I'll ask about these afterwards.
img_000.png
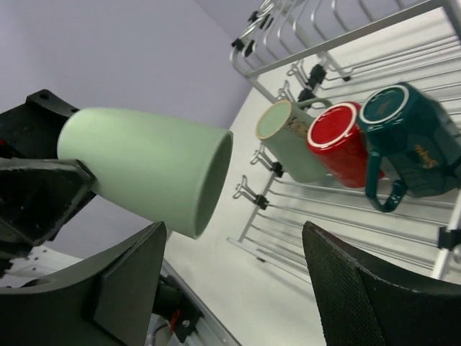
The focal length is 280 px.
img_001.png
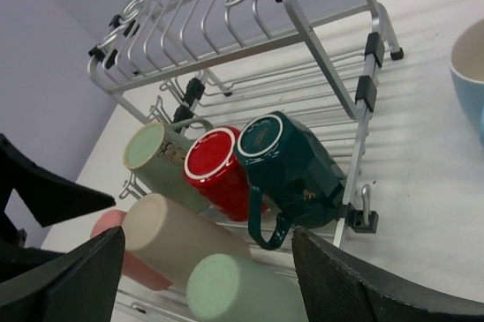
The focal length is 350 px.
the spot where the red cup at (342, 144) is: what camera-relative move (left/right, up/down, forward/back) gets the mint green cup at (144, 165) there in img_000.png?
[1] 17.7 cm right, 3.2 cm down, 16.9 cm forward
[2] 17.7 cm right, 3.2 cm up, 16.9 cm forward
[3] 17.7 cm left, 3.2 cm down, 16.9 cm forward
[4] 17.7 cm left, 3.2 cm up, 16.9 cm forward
[2] 17.7 cm right, 3.2 cm up, 16.9 cm forward
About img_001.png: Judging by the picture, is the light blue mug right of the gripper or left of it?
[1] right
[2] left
[1] right
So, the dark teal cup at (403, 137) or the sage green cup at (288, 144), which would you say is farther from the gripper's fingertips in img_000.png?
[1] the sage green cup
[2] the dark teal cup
[1] the sage green cup
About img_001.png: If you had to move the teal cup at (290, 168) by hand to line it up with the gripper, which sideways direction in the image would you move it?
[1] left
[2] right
[1] left
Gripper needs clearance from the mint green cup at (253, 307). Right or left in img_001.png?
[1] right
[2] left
[2] left
